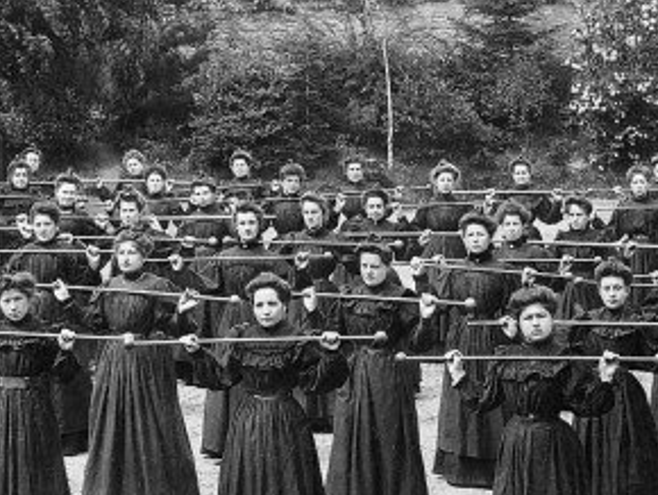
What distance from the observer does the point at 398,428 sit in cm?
1284

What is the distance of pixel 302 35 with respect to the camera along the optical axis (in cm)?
3584

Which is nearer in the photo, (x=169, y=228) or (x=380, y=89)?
(x=169, y=228)

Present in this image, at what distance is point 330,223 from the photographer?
18055 mm

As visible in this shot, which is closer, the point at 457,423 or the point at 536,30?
the point at 457,423

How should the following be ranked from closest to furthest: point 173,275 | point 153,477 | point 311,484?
point 311,484 < point 153,477 < point 173,275

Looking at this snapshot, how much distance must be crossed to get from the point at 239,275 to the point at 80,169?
19.3 m

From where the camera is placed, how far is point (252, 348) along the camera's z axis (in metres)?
11.2

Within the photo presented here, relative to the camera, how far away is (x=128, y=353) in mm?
13318

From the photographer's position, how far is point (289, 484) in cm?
1107

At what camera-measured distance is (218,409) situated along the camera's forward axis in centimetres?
1566

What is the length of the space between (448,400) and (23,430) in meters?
4.55

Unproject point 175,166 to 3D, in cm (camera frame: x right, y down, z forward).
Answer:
(-306, -161, 3414)

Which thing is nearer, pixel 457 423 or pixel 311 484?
pixel 311 484

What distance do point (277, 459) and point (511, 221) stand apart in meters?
4.78

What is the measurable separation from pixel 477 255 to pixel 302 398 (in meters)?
2.59

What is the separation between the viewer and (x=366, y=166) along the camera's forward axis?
107 ft

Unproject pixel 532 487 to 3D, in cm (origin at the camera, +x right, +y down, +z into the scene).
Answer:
(127, 149, 1061)

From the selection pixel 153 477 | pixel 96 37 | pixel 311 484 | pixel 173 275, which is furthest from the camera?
pixel 96 37

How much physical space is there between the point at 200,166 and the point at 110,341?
20.1 meters

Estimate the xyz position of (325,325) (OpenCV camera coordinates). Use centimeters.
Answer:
(-3, 60, 1308)

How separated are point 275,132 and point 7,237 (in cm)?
1621

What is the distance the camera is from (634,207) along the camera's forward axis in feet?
62.0
